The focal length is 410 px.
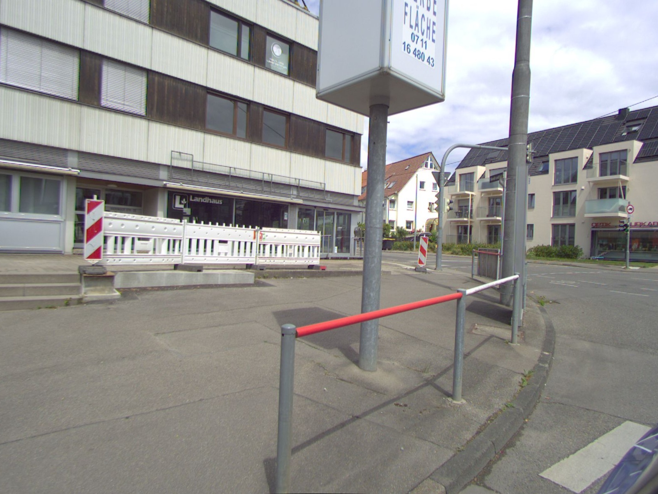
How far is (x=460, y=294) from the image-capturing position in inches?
385

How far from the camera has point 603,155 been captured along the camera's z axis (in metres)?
33.6

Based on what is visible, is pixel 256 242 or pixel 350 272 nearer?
pixel 256 242

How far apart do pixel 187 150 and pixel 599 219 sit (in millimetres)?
33042

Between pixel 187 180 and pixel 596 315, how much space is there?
41.8 feet

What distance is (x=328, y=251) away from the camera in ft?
64.0

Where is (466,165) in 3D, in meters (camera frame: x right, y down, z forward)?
(14.93, -8.49, 44.56)

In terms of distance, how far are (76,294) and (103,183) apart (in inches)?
341

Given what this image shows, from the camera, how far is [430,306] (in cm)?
812

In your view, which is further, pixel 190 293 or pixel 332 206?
pixel 332 206

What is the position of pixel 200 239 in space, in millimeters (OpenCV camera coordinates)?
(-3062, -164, 9677)

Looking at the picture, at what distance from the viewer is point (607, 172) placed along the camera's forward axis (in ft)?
105

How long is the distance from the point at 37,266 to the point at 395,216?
53.4m

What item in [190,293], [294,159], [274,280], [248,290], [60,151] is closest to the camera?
[190,293]

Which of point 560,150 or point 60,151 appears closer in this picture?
point 60,151

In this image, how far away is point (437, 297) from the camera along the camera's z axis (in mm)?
9089

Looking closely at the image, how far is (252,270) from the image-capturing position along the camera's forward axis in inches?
414

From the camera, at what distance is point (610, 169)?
109ft

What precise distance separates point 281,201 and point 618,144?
97.0ft

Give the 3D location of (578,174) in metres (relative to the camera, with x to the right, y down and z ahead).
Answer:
(21.37, -5.98, 35.51)

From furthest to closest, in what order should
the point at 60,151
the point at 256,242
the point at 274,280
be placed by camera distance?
the point at 60,151
the point at 256,242
the point at 274,280

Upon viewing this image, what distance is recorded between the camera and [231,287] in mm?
8763

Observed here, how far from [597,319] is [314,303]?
545 centimetres
